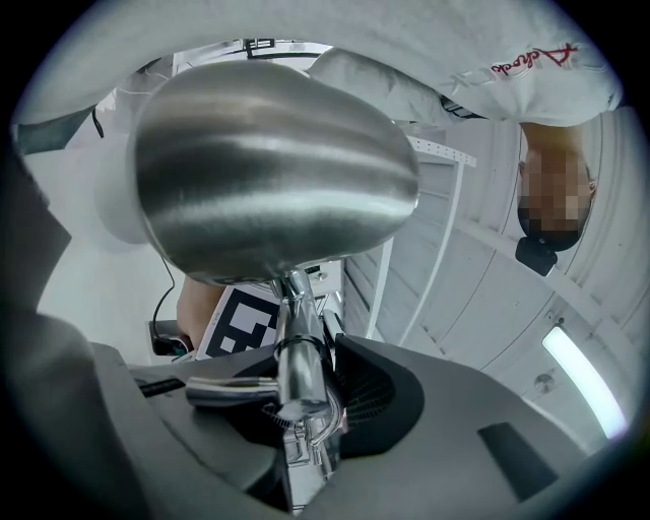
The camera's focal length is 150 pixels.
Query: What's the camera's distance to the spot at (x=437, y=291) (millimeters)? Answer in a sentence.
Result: In this image, the depth of the spot at (x=437, y=291) is roughly 1883 mm.
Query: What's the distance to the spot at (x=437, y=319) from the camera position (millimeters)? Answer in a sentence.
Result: The estimated depth of the spot at (x=437, y=319) from the camera is 1908 mm.
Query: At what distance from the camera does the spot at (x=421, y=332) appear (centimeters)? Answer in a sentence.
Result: The distance from the camera to the spot at (x=421, y=332) is 215.5 cm.
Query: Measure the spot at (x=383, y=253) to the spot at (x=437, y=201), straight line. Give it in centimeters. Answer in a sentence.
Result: The spot at (x=383, y=253) and the spot at (x=437, y=201) sit about 47.2 cm from each other.
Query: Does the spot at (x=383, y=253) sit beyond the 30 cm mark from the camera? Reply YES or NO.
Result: YES.
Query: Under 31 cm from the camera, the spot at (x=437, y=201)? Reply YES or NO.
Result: NO.
